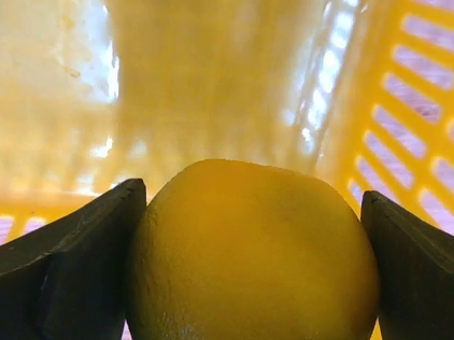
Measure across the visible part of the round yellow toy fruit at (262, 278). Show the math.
Actual size ≈ 6.5 cm
Edge pixels: (129, 278), (378, 278)
Size in the image = 378 − 129 = 249 px
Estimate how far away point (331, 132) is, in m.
0.22
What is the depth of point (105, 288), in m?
0.11
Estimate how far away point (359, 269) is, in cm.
10.9
